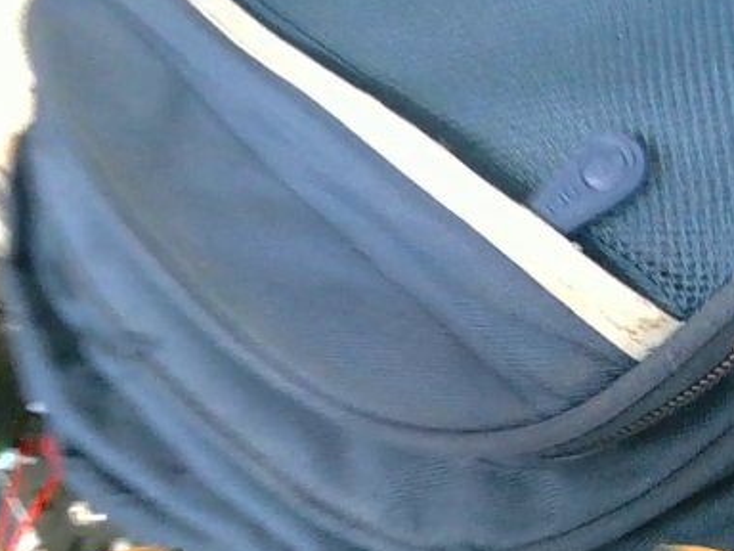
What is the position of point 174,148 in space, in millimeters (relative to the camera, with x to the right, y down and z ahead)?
(-48, -32, 195)

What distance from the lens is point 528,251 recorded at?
13.8 centimetres

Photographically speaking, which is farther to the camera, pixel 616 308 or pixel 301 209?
pixel 301 209

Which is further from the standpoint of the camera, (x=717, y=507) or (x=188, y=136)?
(x=188, y=136)

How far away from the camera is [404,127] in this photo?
0.525 ft

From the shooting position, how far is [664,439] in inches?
5.37

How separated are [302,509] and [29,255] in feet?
0.461

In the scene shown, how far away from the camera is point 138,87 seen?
20.5 cm

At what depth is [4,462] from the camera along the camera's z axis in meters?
0.367

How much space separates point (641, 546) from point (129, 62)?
176 mm

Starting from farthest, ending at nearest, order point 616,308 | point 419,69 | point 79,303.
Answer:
point 79,303 > point 419,69 > point 616,308

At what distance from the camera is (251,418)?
18.0 cm

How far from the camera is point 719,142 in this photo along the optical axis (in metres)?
0.129

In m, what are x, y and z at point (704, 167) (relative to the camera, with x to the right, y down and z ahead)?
(0.060, -0.019, 0.129)

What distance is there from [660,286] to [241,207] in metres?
0.099

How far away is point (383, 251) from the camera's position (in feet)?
0.523

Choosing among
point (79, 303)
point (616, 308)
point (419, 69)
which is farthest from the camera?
point (79, 303)

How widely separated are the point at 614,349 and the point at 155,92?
0.138 meters

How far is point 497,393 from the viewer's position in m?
0.143

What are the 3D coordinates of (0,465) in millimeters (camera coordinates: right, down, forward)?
(-182, 95, 378)

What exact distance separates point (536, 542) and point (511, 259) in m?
0.059

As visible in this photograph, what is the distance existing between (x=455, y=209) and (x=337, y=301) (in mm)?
35

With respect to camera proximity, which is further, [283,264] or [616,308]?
[283,264]
